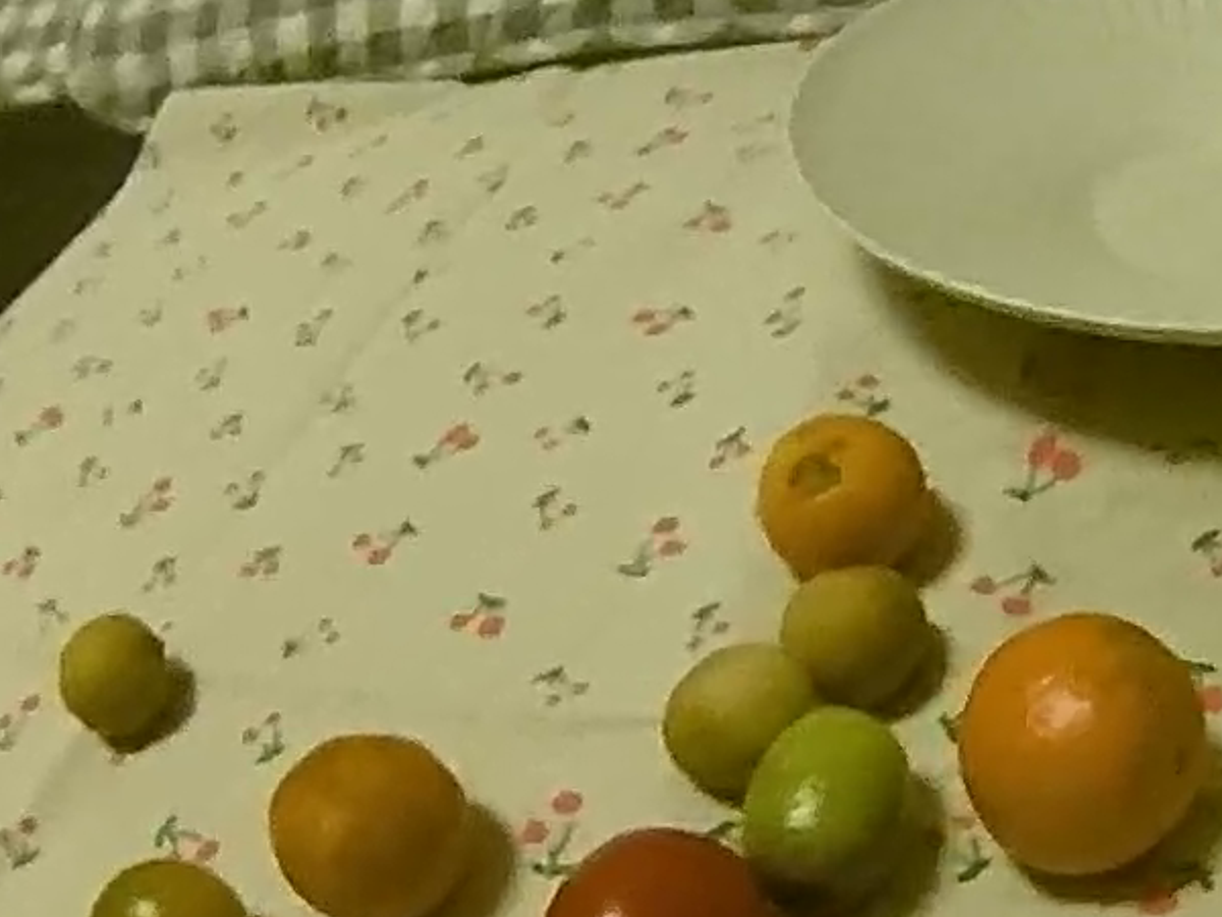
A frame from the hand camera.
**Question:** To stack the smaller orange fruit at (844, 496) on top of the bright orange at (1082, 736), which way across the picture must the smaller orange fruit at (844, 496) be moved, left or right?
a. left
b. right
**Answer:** b

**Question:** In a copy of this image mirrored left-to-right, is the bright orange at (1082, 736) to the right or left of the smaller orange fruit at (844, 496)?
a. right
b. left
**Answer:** b

